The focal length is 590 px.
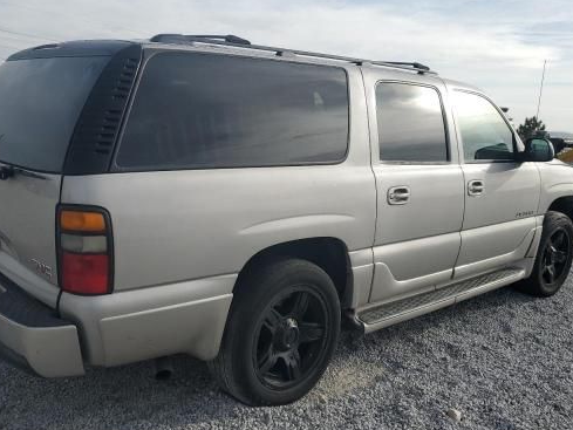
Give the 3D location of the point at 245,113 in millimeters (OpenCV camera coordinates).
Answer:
(-198, -490, 2858)

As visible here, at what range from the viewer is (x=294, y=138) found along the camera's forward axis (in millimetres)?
3039

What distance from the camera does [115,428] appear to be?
2779mm

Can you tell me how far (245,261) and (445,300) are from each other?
1.76 meters

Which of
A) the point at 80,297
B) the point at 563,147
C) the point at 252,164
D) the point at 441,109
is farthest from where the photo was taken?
the point at 563,147

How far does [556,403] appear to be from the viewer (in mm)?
3305

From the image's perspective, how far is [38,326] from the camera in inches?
92.6

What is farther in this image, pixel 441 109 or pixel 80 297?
pixel 441 109

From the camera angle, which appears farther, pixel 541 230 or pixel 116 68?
pixel 541 230

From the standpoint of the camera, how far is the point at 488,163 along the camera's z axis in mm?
4252

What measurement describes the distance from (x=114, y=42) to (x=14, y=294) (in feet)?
4.03

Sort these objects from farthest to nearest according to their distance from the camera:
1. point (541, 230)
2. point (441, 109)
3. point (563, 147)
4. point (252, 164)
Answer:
point (563, 147), point (541, 230), point (441, 109), point (252, 164)

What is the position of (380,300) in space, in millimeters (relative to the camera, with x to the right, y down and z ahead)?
(561, 512, 3574)

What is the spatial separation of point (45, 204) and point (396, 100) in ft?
7.15

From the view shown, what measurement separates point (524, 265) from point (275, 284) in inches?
109

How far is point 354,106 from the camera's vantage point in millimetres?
3352

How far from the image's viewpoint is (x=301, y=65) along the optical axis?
3191 millimetres

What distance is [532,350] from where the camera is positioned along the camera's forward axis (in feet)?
13.2

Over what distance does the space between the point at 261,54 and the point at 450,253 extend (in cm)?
184

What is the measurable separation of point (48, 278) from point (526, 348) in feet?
10.3

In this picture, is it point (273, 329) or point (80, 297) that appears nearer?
point (80, 297)

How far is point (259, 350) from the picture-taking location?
3057mm

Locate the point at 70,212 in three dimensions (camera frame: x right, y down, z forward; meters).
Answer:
(-0.85, -0.01, 2.32)
